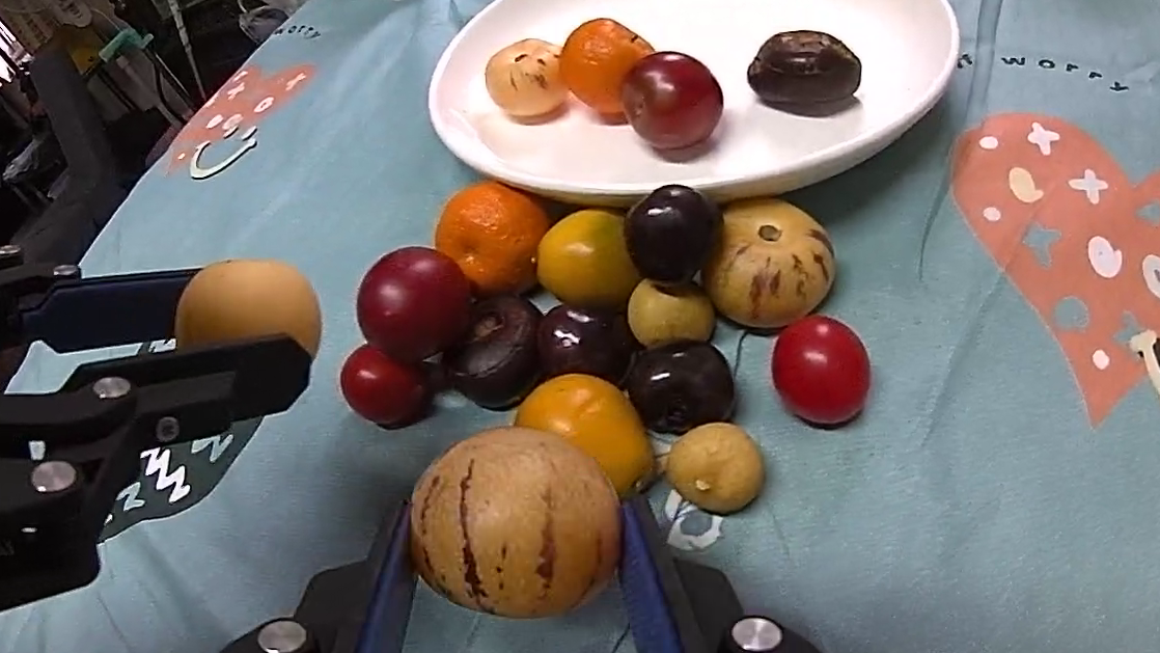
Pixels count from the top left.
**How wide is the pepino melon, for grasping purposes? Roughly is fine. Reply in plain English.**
Best guess: 4 cm.

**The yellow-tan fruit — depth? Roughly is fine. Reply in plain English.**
13 cm.

